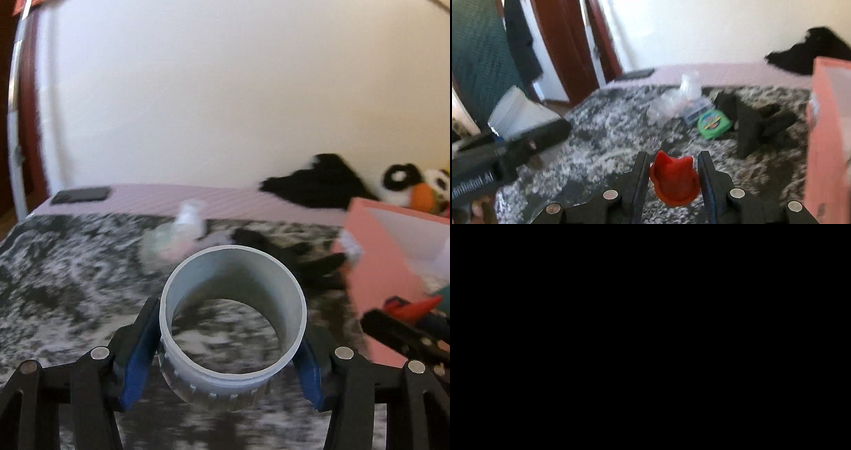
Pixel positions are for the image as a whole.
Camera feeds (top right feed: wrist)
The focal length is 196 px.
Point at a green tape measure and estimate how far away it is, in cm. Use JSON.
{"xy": [714, 124], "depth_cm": 36.3}
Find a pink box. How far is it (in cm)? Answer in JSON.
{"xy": [833, 146], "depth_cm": 15.2}
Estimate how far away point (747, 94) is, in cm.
45.1
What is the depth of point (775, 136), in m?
0.296
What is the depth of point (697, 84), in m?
0.473
